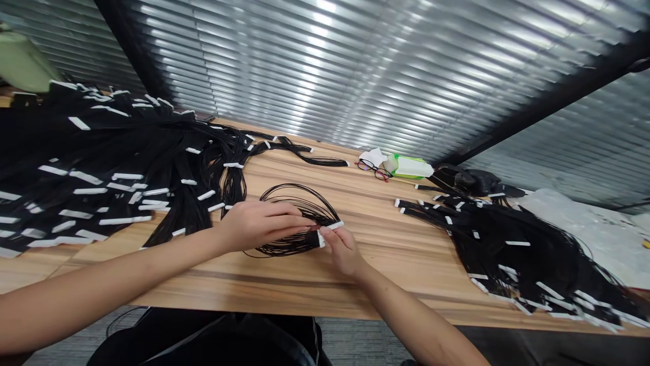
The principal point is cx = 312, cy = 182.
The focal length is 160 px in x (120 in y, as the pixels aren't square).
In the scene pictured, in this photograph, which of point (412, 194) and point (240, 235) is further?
point (412, 194)

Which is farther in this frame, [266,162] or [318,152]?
[318,152]

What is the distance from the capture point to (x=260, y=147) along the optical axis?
45.8cm

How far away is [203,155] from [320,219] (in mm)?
334

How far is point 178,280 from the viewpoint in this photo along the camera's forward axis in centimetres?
22.8

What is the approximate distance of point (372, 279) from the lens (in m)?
0.231

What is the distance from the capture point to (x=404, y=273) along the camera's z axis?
1.039ft

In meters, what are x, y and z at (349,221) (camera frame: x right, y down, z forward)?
(0.086, 0.121, 0.373)

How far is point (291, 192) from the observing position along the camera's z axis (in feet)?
0.821

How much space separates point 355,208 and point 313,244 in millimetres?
212

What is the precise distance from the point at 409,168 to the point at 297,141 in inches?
15.23

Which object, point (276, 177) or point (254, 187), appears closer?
point (254, 187)

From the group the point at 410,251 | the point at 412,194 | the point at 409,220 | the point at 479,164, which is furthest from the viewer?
the point at 479,164

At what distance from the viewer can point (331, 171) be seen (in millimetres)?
489

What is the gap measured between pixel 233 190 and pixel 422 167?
0.572 m

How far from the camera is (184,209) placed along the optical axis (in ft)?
0.940

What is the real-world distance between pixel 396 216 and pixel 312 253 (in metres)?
0.259

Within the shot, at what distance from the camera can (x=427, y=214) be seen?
0.450m

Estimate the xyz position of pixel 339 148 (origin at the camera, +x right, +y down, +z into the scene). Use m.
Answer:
(0.099, -0.159, 0.581)

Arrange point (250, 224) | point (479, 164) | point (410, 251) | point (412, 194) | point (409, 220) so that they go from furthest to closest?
1. point (479, 164)
2. point (412, 194)
3. point (409, 220)
4. point (410, 251)
5. point (250, 224)

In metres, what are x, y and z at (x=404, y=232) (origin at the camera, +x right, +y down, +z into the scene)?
(0.224, 0.163, 0.389)

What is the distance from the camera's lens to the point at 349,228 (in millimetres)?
359

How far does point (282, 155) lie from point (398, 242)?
0.425 meters
